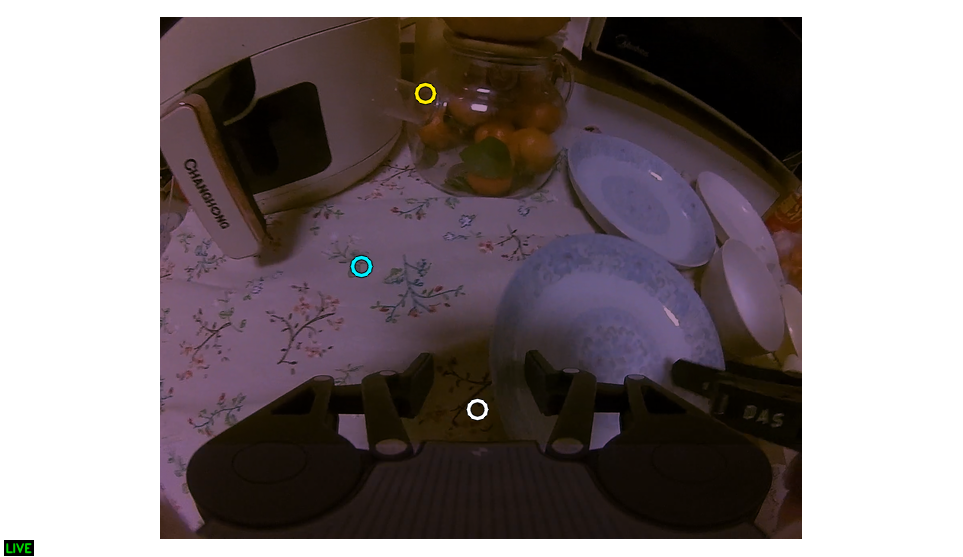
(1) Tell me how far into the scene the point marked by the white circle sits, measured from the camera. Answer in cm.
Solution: The camera is 15.8cm from the point marked by the white circle.
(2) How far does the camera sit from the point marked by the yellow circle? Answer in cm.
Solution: That's 17.2cm.
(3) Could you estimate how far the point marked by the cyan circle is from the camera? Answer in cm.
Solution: Estimated at 19.0cm.
